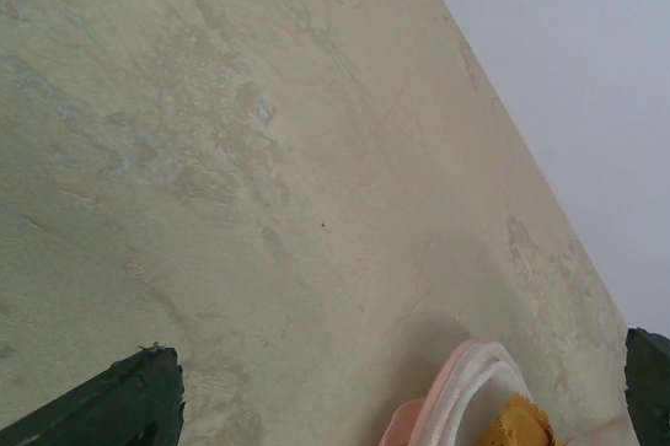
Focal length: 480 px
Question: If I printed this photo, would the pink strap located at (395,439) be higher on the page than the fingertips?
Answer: no

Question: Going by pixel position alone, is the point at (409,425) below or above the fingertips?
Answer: below

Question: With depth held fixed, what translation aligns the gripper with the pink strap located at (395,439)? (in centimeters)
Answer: left 0.1 centimeters, down 14.4 centimeters

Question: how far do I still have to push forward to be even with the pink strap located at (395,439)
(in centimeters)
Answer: 9.3 centimeters

